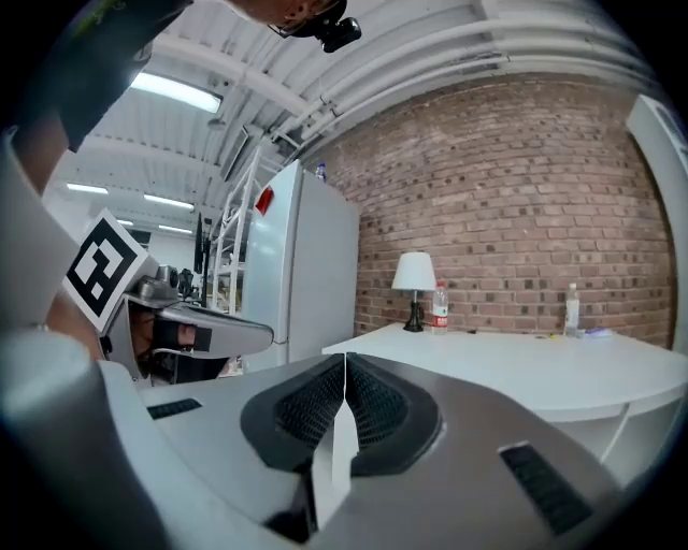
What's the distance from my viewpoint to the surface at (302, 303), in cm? about 70.2 centimeters
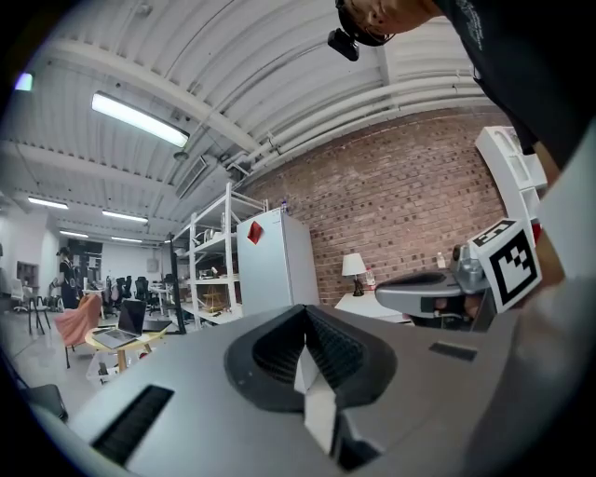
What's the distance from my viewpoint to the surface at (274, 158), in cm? about 169.9 centimeters
